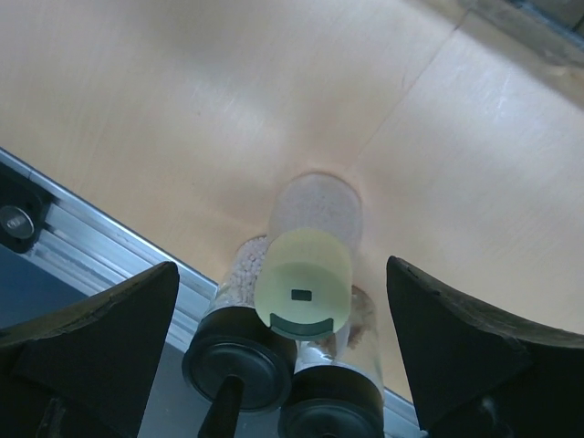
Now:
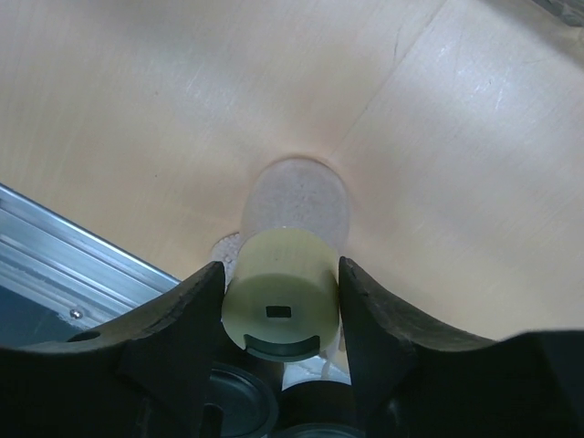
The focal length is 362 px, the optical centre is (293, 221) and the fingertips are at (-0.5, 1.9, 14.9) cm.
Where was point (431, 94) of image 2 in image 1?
[435, 118]
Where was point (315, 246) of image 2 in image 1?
[335, 245]
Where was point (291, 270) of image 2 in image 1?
[315, 261]
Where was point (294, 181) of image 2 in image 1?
[316, 192]
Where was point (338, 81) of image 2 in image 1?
[354, 107]
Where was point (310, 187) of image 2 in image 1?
[329, 198]
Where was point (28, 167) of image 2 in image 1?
[86, 172]
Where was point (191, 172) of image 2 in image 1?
[223, 182]
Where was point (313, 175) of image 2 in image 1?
[332, 188]
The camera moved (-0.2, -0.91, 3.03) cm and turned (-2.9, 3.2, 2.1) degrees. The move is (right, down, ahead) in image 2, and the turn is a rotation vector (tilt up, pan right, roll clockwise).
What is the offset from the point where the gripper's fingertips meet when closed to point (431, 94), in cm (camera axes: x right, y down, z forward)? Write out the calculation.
In image 1: (435, 118)
Lens distortion: small
Without the rotation = (435, 118) rotated by (2.9, -3.2, -2.1) degrees = (410, 95)
Shift in x = 410 - 431 = -21 px
Pixels from centre = 410 - 293 = 117 px
Depth = (focal length · move right - pixels from centre · move ahead) / shift = (362 · (-0.2) - 117 · 3.03) / (-21) = (-72.4 - 354.51) / (-21) = -426.91 / (-21) = 20.3 cm
Right of the camera = (x - centre x) · depth / focal length = (431 - 293) · 20.3 / 362 = 7.7 cm
Down from the camera = (y - centre y) · depth / focal length = (94 - 221) · 20.3 / 362 = -7.1 cm
Offset = (right, down, depth) - fingertips = (7.7, -7.1, 20.3) - (-0.5, 1.9, 14.9) = (8.2, -9.0, 5.4) cm
Between the fingers? no
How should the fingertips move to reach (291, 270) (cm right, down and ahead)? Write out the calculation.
In image 1: (315, 261)
Lens distortion: small
Without the rotation = (315, 261) rotated by (2.9, -3.2, -2.1) degrees = (296, 242)
Shift in y = 242 - 270 = -28 px
Pixels from centre = 242 - 221 = 21 px
Depth = (focal length · move down - pixels from centre · move ahead) / shift = (362 · (-0.91) - 21 · 3.03) / (-28) = (-329.42 - 63.63) / (-28) = -393.05 / (-28) = 14.0 cm
Right of the camera = (x - centre x) · depth / focal length = (291 - 293) · 14.0 / 362 = -0.1 cm
Down from the camera = (y - centre y) · depth / focal length = (270 - 221) · 14.0 / 362 = 1.9 cm
Offset = (right, down, depth) - fingertips = (-0.1, 1.9, 14.0) - (-0.5, 1.9, 14.9) = (0.4, 0.0, -0.9) cm
Between the fingers? yes
